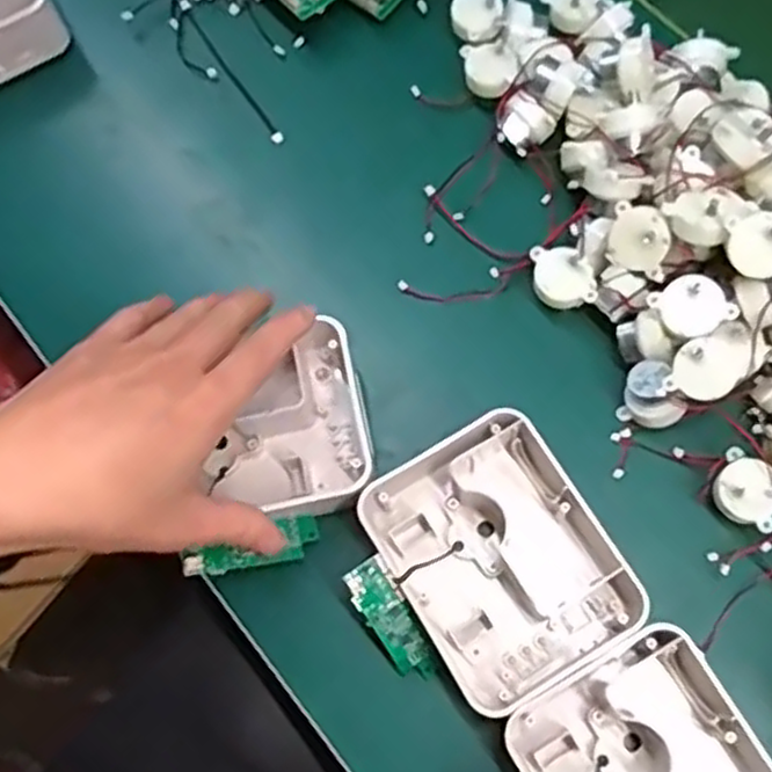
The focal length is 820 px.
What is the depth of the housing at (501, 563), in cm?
41.6
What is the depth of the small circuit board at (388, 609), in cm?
40.8
